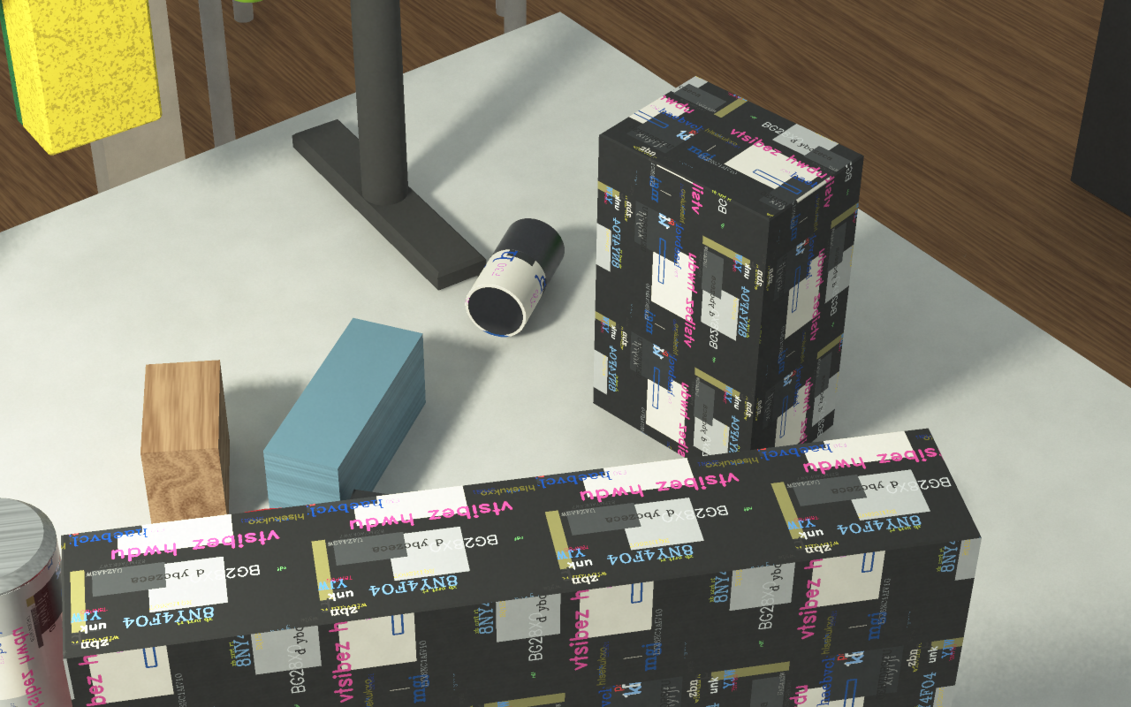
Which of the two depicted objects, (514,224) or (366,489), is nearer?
(366,489)

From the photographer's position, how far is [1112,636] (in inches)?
37.38

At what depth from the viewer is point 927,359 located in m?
1.10

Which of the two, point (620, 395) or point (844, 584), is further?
point (620, 395)

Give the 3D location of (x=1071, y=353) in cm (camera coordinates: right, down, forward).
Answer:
(25.7, 0.0, 110.2)

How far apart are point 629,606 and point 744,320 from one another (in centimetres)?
27.7

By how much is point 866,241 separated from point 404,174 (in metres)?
0.25

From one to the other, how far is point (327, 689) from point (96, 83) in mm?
438

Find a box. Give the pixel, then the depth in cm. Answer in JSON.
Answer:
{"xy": [721, 272], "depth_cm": 95.4}

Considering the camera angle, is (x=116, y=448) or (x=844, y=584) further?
(x=116, y=448)

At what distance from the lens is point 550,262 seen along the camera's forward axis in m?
1.12

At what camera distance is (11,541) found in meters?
0.80

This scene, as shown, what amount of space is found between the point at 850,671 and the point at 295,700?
0.19 m

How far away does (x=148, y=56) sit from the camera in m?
1.05

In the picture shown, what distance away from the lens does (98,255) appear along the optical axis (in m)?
1.16

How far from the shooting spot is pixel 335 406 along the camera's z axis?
998 millimetres

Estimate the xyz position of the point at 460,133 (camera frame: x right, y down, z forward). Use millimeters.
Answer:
(-61, -127, 1253)

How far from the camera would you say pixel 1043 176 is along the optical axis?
9.341 feet
